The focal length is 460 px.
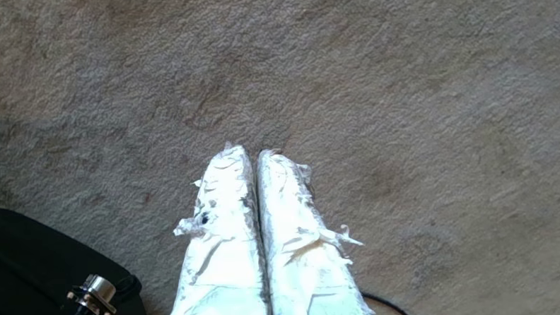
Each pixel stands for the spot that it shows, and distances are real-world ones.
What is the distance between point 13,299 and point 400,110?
0.410 m

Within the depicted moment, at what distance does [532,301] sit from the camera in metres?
0.645

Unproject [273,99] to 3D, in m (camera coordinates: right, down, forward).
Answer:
(-0.009, -0.060, 0.488)

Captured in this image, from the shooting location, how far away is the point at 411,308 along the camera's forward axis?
0.619 metres

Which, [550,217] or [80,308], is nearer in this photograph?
[80,308]

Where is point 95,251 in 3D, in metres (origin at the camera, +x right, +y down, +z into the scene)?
(-0.224, 0.114, 0.520)

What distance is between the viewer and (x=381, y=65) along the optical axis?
492 mm

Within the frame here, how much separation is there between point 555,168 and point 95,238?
54.3cm

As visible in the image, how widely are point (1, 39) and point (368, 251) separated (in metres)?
0.474

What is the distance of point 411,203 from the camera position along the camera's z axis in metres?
0.554

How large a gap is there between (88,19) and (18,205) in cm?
22.9

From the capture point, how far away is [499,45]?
1.655ft

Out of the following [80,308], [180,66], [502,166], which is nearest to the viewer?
[80,308]

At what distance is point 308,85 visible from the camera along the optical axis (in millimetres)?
488

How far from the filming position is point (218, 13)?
1.486 feet

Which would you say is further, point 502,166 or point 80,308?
point 502,166

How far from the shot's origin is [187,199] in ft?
1.687

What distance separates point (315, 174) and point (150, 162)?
0.604ft

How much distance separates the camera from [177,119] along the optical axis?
1.578 feet

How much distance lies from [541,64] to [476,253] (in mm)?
231

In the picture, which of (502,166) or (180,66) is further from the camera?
(502,166)

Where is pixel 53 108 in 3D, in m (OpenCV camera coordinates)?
(-0.242, -0.053, 0.460)

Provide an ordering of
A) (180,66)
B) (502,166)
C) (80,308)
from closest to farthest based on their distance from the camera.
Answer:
(80,308), (180,66), (502,166)
